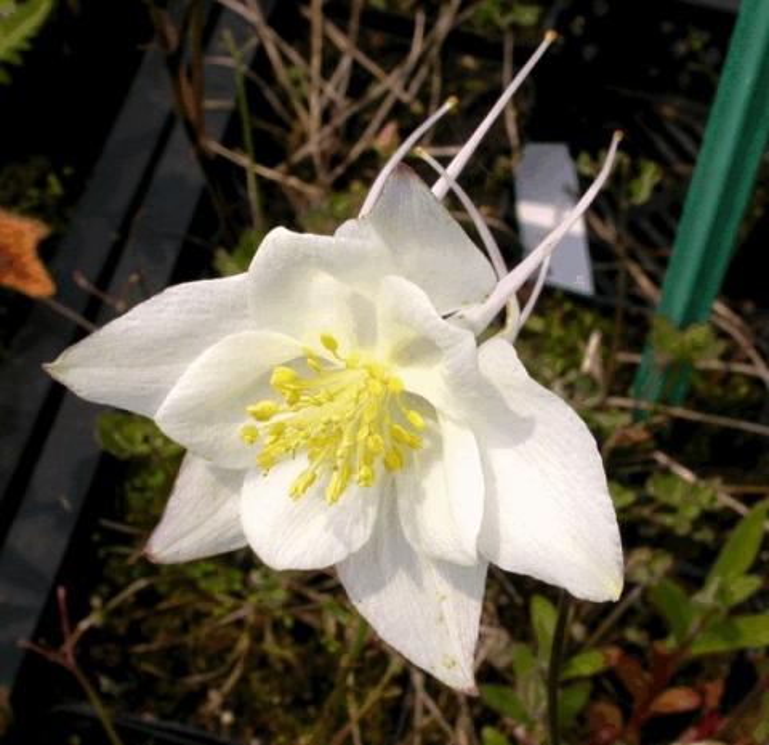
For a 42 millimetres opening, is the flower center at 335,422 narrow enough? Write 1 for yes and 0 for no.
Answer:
1
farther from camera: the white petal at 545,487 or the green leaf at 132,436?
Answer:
green leaf
